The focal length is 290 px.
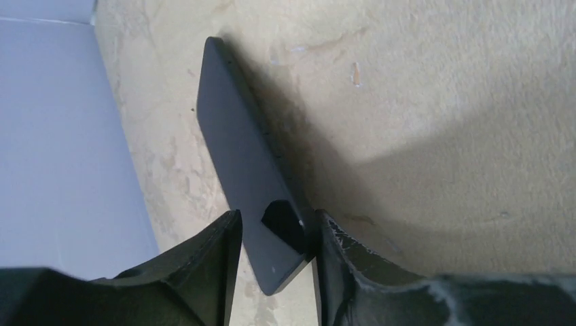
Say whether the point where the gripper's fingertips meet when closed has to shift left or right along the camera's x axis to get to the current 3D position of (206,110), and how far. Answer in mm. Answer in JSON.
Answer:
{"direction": "left", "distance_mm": 51}

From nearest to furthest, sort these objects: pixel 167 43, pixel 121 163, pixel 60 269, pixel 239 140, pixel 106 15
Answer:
pixel 239 140 < pixel 167 43 < pixel 106 15 < pixel 60 269 < pixel 121 163

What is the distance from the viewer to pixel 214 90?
0.600 feet

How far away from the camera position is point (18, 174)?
39.2cm

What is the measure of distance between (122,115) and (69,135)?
3.50 inches

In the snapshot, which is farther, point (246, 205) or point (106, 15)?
point (106, 15)

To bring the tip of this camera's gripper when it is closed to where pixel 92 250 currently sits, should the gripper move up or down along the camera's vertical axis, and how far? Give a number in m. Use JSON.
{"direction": "down", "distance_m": 0.100}

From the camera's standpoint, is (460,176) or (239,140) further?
(239,140)

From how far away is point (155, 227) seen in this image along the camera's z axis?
1.417 ft

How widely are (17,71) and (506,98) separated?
0.570 meters

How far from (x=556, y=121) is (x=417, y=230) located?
0.185ft

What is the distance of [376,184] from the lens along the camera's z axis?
123 mm

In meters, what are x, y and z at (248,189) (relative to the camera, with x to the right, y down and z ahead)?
(-0.025, 0.014, 0.167)

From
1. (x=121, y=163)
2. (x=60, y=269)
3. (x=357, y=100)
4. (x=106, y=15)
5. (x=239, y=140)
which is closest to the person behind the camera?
(x=357, y=100)

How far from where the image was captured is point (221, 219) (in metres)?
0.124

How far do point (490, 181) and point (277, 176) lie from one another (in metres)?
0.084

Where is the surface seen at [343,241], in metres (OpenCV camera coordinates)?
(0.017, 0.025, 0.098)

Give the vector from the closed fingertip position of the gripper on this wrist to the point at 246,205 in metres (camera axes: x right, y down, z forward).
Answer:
(-0.020, -0.002, 0.025)

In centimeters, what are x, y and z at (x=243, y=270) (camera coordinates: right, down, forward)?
(-4.0, 8.6, 24.0)

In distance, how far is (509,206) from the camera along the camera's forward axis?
88 millimetres

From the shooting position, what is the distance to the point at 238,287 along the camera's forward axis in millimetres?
256

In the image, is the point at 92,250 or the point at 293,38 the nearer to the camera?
the point at 293,38

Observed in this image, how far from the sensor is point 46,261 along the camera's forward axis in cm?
39.4

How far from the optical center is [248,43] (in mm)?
166

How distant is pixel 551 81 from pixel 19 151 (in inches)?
21.55

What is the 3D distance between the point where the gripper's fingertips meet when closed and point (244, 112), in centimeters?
5.7

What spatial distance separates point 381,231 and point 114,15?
39.5cm
